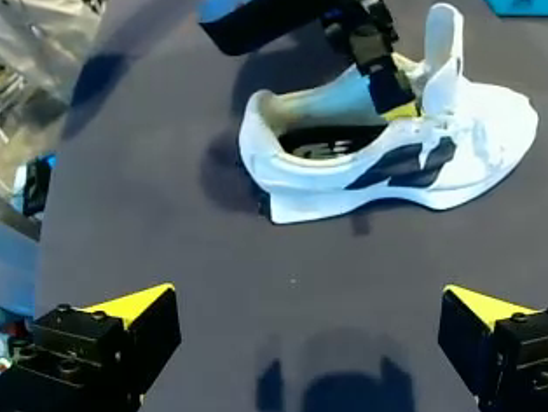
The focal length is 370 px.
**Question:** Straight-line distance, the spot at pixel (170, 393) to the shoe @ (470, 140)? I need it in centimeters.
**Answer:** around 35.3 cm

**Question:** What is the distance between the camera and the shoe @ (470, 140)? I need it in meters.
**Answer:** around 0.280 m

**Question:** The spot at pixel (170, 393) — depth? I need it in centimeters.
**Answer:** around 30.2 cm

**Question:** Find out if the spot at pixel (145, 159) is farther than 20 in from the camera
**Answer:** no

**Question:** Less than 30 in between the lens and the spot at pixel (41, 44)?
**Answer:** no

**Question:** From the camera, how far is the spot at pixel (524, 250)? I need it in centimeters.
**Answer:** around 29.1 cm

